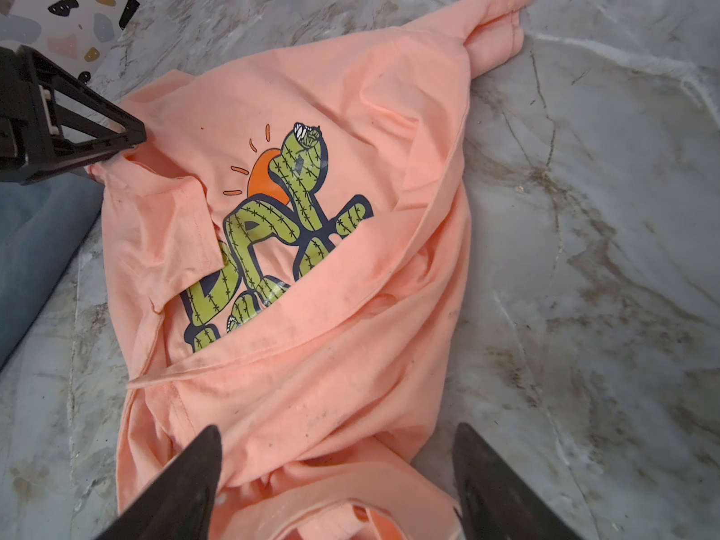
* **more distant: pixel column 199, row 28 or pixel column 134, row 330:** Pixel column 199, row 28.
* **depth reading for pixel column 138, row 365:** 23 cm.
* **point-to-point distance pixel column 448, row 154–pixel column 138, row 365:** 27 cm.
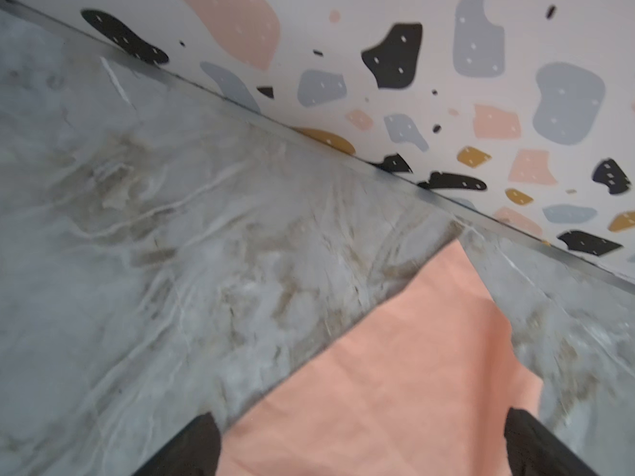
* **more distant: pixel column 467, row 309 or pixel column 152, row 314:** Pixel column 467, row 309.
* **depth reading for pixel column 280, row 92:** 23 cm.
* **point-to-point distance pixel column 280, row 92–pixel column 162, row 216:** 11 cm.
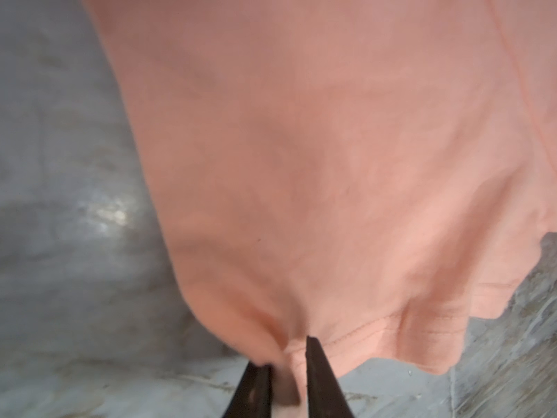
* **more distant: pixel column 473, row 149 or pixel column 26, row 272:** Pixel column 473, row 149.
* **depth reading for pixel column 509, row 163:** 10 cm.
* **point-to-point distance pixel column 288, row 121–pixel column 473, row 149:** 8 cm.
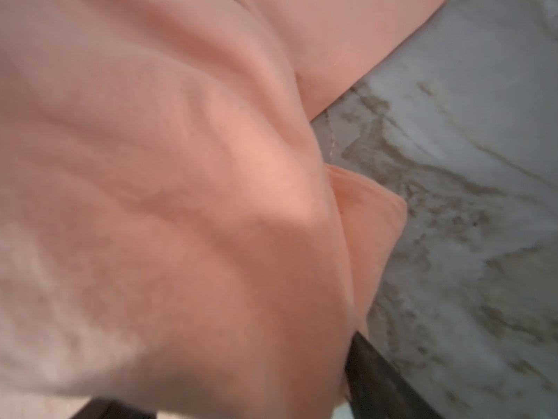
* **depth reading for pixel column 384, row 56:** 12 cm.
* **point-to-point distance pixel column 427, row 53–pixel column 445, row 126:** 3 cm.
